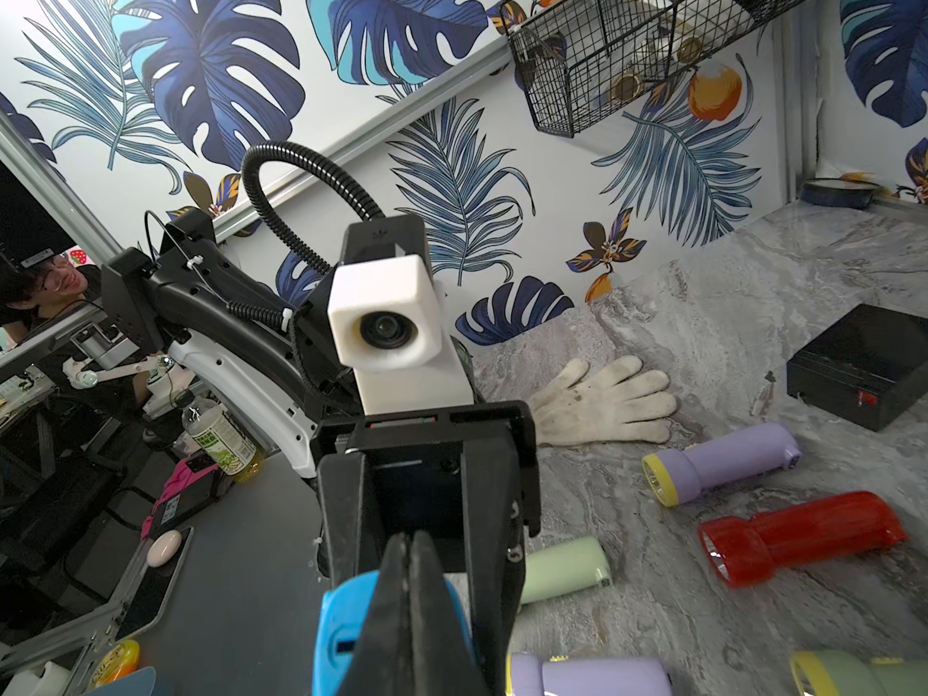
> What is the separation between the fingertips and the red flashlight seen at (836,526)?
37.7 centimeters
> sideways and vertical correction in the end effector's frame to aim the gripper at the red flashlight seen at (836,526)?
30.9 centimeters right, 16.1 centimeters down
